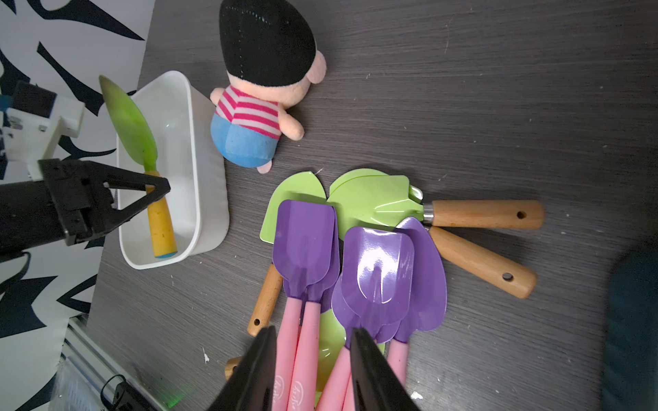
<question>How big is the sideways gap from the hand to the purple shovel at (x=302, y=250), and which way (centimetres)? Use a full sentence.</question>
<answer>The left-right offset of the purple shovel at (x=302, y=250) with respect to the end effector is 1.9 centimetres to the left.</answer>
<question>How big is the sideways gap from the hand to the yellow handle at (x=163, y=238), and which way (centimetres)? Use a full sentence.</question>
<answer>The left-right offset of the yellow handle at (x=163, y=238) with respect to the end effector is 18.5 centimetres to the left.</answer>
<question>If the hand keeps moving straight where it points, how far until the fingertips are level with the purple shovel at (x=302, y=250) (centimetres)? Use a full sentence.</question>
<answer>Only counting the approach direction, the purple shovel at (x=302, y=250) is forward of the fingertip plane by 15.3 centimetres.</answer>
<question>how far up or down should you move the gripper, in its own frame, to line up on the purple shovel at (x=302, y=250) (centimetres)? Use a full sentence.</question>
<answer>The gripper's vertical error to the purple shovel at (x=302, y=250), expressed in its own frame, is 7.1 centimetres down.</answer>
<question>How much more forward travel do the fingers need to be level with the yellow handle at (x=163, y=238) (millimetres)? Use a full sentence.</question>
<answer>Looking down the gripper's axis, the fingertips are behind the yellow handle at (x=163, y=238) by 164 millimetres.</answer>
